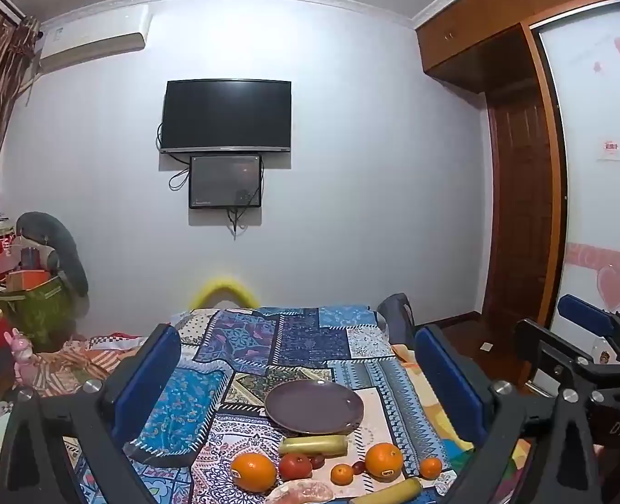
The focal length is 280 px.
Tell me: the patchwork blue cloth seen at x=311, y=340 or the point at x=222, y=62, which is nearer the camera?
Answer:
I'd say the patchwork blue cloth seen at x=311, y=340.
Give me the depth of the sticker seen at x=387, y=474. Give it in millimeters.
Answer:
Approximately 313 mm.
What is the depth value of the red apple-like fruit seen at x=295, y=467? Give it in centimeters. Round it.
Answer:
Roughly 32 cm.
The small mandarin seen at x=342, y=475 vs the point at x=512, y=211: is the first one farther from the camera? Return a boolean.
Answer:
False
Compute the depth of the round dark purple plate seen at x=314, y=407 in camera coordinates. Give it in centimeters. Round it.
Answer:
Somewhere near 51 cm.
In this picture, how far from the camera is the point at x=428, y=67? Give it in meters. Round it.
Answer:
That's 1.68 m.
